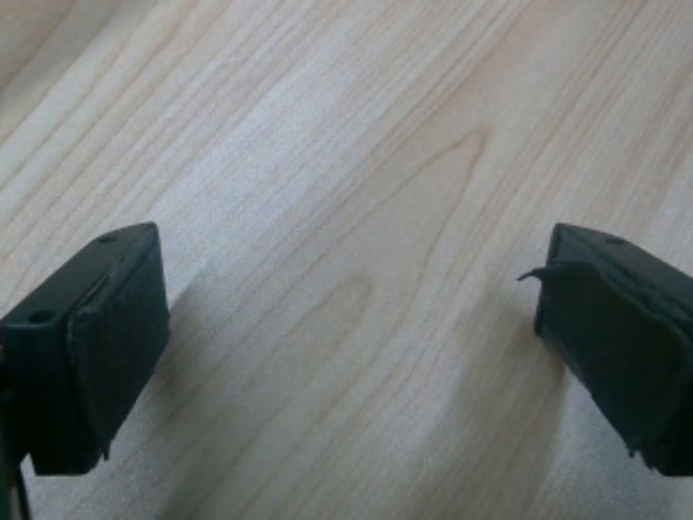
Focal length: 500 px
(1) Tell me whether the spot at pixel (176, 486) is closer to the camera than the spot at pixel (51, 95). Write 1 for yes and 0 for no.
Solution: 1
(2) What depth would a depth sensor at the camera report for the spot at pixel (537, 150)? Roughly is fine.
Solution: 123 millimetres
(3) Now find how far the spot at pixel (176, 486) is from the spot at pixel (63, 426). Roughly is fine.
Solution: 34 millimetres
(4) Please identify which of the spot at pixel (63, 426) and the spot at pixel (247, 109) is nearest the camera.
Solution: the spot at pixel (63, 426)
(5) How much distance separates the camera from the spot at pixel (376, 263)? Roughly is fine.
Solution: 109 millimetres
